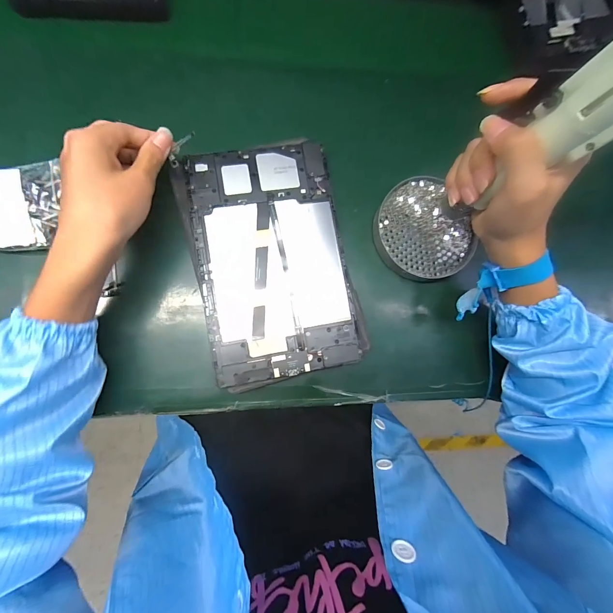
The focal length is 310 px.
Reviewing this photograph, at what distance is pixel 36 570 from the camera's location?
0.21 m

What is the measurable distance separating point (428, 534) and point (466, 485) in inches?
40.51

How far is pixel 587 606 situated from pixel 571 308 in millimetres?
212

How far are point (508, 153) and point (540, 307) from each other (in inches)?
5.49

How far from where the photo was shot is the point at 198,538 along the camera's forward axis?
28.1 centimetres

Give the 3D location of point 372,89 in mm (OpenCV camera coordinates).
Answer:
(80, -262, 372)

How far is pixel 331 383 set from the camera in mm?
335

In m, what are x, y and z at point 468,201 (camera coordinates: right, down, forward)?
(0.132, -0.086, 0.251)

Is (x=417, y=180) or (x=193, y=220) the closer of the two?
(x=193, y=220)

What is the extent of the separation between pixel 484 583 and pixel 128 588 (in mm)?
264

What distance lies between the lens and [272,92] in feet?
1.27

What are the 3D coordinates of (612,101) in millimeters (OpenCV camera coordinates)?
(160, -107, 161)

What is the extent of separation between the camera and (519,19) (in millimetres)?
387

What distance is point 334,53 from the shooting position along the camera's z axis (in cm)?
36.9

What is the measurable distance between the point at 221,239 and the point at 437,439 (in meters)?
1.14

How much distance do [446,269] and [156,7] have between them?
43.3 centimetres

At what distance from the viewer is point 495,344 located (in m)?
0.32

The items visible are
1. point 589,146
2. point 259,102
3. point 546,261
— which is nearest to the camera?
point 589,146

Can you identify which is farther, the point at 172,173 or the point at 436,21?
the point at 436,21

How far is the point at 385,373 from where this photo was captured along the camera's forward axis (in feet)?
1.11

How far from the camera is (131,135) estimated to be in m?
0.26

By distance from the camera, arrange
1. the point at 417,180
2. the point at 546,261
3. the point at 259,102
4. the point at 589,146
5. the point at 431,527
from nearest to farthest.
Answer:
the point at 589,146 → the point at 546,261 → the point at 431,527 → the point at 417,180 → the point at 259,102
